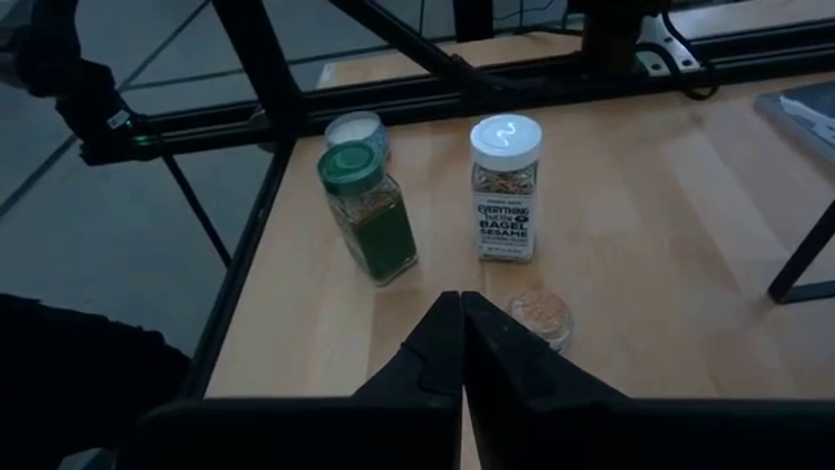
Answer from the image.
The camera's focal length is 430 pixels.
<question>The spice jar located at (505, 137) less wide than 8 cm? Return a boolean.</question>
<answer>true</answer>
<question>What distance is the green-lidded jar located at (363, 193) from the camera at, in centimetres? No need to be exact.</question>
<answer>27 cm</answer>
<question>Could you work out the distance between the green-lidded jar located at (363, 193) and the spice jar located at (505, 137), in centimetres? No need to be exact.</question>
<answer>10 cm</answer>
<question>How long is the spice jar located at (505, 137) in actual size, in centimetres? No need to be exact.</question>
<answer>11 cm</answer>
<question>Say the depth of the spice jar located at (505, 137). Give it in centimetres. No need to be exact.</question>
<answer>27 cm</answer>
